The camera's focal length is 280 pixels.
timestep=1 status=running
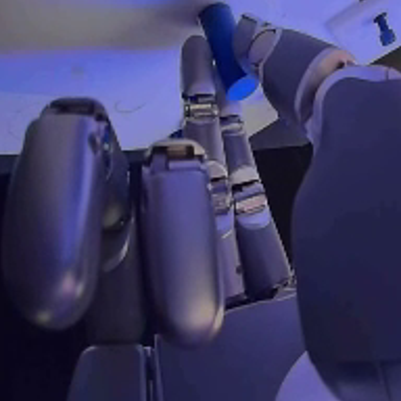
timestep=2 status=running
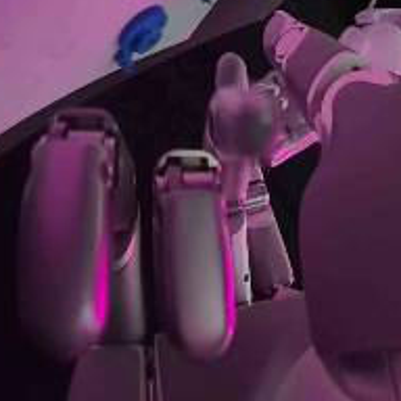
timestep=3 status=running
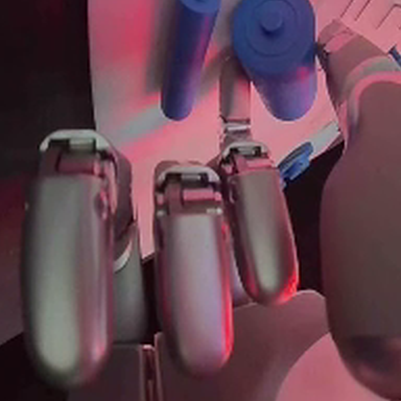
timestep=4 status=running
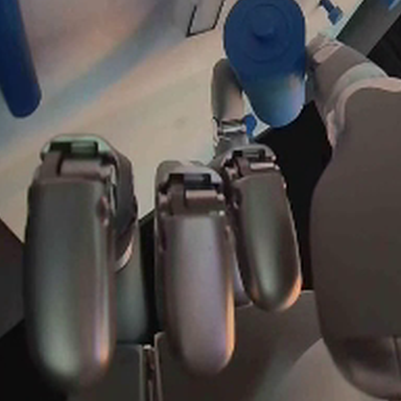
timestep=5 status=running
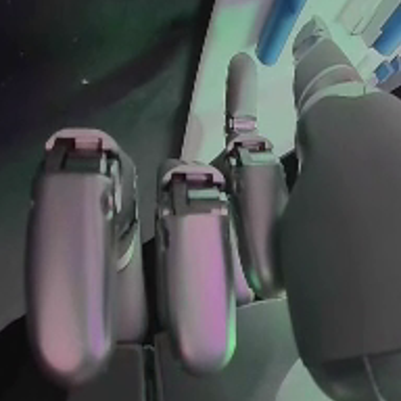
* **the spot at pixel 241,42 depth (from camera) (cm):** 14.0
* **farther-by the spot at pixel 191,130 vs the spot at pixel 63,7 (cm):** 11.0
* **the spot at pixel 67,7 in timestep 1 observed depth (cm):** 10.9
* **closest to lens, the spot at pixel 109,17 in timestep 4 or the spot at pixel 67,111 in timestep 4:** spot at pixel 109,17 in timestep 4
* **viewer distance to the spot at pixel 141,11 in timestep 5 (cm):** 10.5
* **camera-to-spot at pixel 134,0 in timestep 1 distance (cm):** 12.0
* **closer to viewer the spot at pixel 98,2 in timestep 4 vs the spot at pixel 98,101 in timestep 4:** spot at pixel 98,2 in timestep 4
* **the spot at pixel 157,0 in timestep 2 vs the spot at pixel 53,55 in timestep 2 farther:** spot at pixel 157,0 in timestep 2
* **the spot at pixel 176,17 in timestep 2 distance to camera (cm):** 35.0
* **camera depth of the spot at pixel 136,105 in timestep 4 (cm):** 17.3
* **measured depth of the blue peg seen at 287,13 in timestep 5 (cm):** 11.1
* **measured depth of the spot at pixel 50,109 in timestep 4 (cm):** 12.8
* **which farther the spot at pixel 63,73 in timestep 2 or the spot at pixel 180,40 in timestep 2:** spot at pixel 180,40 in timestep 2
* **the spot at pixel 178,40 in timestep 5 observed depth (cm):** 12.8
